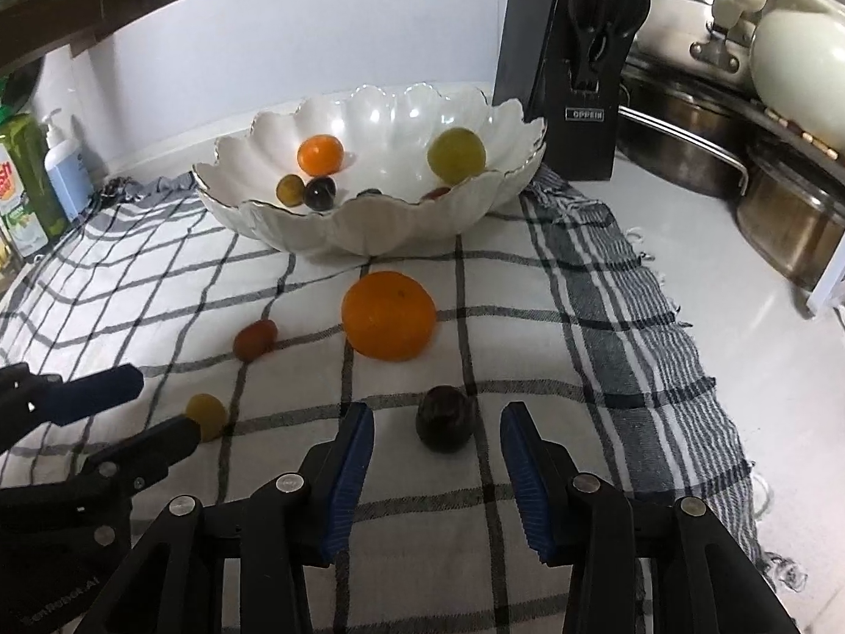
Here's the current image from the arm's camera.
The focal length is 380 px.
Question: Which of the yellow-green fruit at column 456, row 155 or the orange fruit at column 385, row 312 survives longer if the picture is cropped upward from its bottom?
Answer: the yellow-green fruit

Question: Making a collage where they overlap and the real depth order is kept, which of the yellow-green fruit at column 456, row 155 or the orange fruit at column 385, row 312 goes behind?
Answer: the yellow-green fruit

Question: If the camera were focused on the orange fruit at column 385, row 312, would switching to the yellow-green fruit at column 456, row 155 mean focusing nearer?
Answer: no

